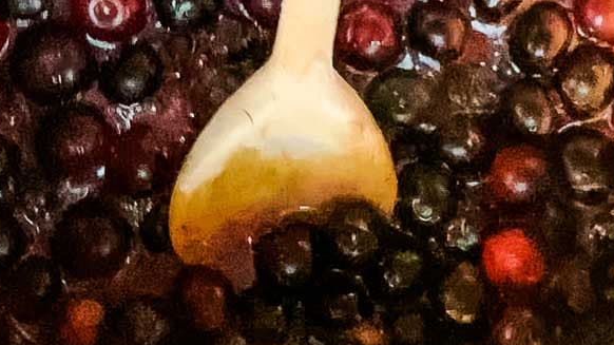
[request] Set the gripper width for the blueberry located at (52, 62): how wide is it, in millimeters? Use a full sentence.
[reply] Side to side, the width of the blueberry located at (52, 62) is about 15 mm.
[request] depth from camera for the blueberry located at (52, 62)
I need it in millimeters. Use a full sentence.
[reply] From the viewpoint of this photo, the blueberry located at (52, 62) is 341 mm away.
